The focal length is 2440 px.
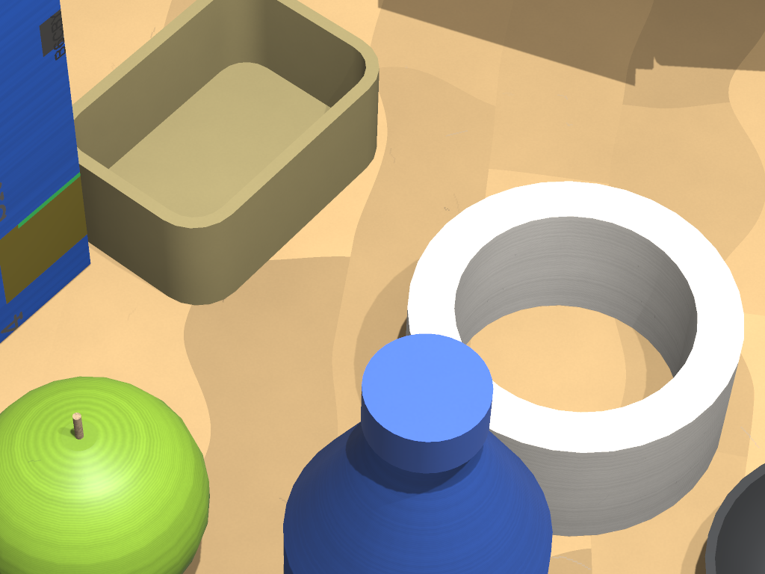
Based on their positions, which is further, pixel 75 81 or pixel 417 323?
pixel 75 81

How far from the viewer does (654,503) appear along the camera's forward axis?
2.510ft

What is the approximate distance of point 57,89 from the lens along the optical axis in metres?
0.751

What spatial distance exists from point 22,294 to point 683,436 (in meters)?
0.222

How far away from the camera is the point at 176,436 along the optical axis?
0.720 metres

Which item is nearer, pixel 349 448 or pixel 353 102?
pixel 349 448

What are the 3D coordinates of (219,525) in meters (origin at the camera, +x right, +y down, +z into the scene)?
(-0.051, 0.075, 0.767)

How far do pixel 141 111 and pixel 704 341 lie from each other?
0.720 ft

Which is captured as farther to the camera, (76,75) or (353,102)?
(76,75)

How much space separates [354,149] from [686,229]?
12.5 centimetres

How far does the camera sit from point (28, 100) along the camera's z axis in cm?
74.1

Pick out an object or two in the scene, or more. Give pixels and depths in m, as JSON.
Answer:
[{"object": "tray", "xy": [219, 137], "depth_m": 0.860}]

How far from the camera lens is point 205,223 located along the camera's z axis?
0.787m

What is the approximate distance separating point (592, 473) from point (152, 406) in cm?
13.4

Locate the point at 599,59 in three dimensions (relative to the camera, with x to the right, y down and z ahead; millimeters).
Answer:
(79, -83, 890)

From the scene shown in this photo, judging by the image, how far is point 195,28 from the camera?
33.35 inches

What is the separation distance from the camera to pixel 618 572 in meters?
0.761

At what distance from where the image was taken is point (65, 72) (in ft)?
2.458
